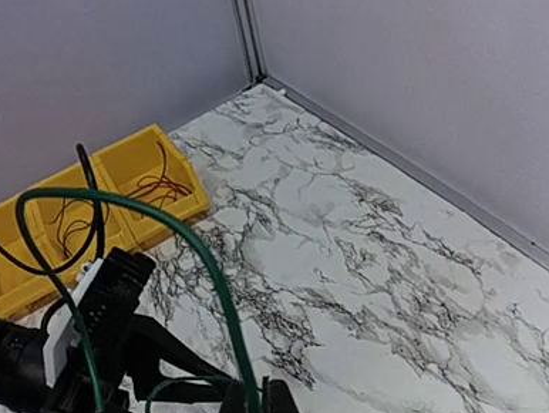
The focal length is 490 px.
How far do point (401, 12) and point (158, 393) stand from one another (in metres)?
0.533

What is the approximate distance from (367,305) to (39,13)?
0.669 m

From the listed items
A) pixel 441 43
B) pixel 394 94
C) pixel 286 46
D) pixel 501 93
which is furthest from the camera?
pixel 286 46

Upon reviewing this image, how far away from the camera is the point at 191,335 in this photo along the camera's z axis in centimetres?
59.4

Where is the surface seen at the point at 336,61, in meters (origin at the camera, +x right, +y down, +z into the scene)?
(0.103, -0.237, 0.781)

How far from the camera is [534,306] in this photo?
538 mm

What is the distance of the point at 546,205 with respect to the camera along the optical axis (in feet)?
1.832

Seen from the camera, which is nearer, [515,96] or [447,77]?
[515,96]

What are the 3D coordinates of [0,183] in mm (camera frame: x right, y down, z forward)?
(-504, -33, 809)

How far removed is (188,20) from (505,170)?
0.621m

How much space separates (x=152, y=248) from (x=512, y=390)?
515 millimetres

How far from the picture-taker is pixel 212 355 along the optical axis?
571 millimetres

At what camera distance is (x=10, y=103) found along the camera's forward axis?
747 millimetres

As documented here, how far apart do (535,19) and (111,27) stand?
2.212 feet

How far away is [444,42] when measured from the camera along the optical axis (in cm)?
56.3

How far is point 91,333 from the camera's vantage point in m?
0.236

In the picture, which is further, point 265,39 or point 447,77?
point 265,39

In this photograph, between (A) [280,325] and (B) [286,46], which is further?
(B) [286,46]

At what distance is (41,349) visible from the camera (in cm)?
26.6

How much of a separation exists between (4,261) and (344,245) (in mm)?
535

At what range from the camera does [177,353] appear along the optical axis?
29.4 centimetres

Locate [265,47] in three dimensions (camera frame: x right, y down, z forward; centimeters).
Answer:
(-1.8, -31.8, 95.0)

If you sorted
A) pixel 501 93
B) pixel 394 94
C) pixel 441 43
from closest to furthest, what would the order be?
pixel 501 93 < pixel 441 43 < pixel 394 94
